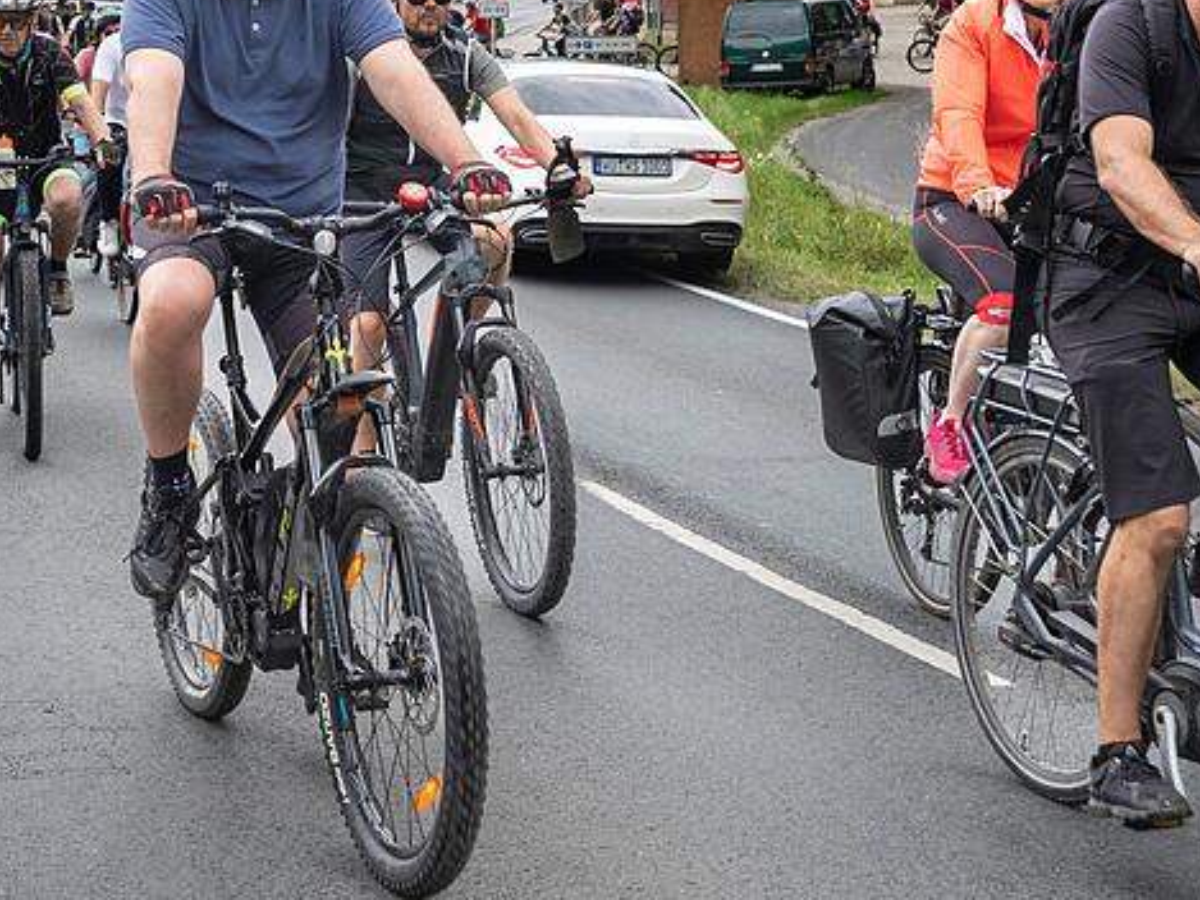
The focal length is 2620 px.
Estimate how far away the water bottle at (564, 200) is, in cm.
598.8
